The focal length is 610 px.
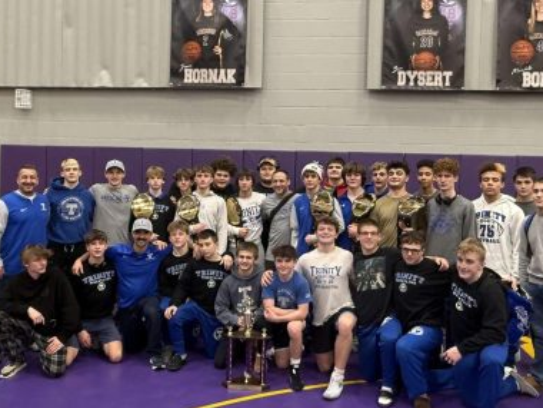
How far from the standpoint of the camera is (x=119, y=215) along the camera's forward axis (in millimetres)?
6194

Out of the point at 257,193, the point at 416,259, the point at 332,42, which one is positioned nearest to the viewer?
the point at 416,259

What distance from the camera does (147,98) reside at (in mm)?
7572

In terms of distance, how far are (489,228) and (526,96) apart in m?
2.64

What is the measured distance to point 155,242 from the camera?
568 cm

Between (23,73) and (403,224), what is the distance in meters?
5.23

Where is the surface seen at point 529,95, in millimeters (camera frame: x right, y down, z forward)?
(2934, -1237, 6923)

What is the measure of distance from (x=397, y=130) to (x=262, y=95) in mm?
1679

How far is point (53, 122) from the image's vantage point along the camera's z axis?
7.75 meters

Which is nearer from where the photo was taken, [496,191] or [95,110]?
[496,191]

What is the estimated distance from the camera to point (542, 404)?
462cm

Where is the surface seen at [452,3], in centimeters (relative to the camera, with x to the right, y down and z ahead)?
(206, -228, 691)

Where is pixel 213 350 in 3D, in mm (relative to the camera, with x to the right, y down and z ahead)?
(-517, 1300, 5545)

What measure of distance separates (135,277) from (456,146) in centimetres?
391

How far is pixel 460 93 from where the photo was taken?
705 cm

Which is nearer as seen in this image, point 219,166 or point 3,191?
point 219,166

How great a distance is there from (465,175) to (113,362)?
4.22 metres

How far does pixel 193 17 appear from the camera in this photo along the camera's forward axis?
24.1 feet

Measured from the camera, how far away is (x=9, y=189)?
765 cm

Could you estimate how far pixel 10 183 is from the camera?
7.67m

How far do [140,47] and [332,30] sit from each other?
234 cm

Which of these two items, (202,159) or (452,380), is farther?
(202,159)

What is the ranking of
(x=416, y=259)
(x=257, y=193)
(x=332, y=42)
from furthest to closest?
(x=332, y=42) > (x=257, y=193) > (x=416, y=259)
